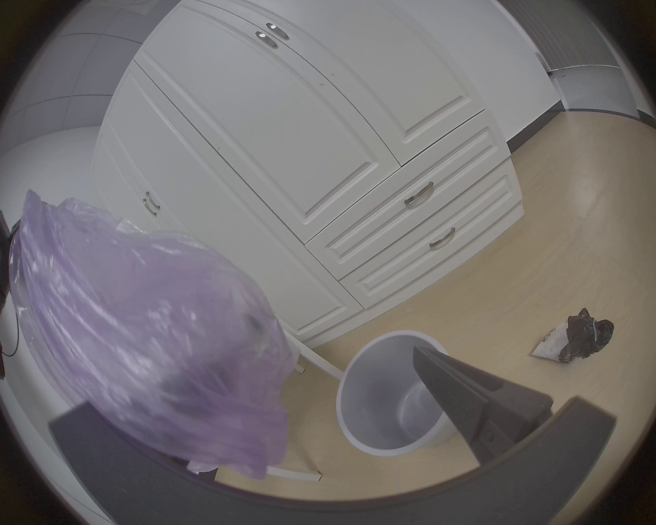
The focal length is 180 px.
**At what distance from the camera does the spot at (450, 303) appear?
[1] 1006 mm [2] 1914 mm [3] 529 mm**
[3] 529 mm

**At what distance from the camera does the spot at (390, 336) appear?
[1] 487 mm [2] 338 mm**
[2] 338 mm

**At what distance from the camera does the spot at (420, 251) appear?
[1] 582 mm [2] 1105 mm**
[1] 582 mm

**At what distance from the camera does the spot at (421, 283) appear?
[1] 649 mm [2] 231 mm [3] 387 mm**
[1] 649 mm

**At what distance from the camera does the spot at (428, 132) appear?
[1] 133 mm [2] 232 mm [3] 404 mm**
[3] 404 mm

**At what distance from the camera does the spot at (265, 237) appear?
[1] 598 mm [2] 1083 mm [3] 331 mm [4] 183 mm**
[1] 598 mm

